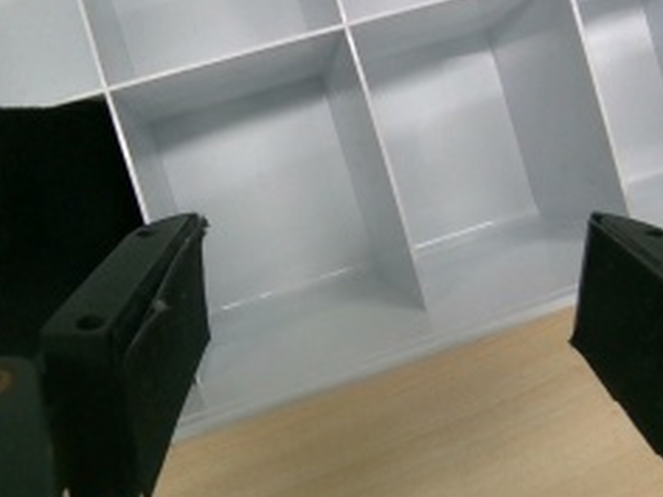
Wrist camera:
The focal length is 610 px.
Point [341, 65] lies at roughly 16.7 centimetres from the camera.
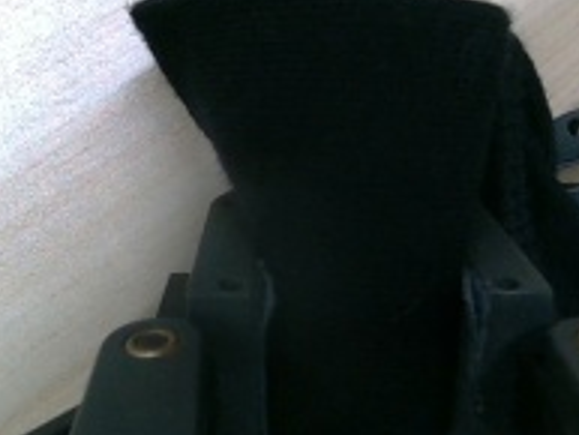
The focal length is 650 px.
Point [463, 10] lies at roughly 7.3 centimetres from the camera.
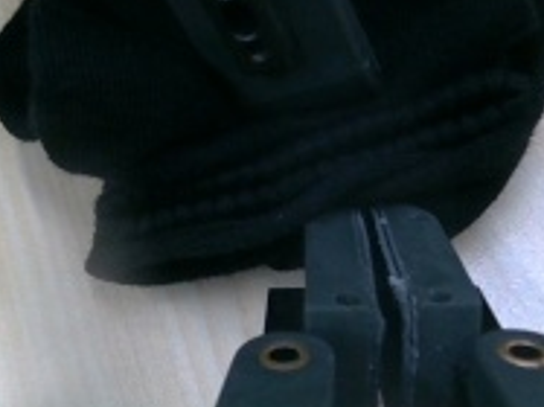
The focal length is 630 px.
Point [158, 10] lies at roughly 10.3 centimetres from the camera.
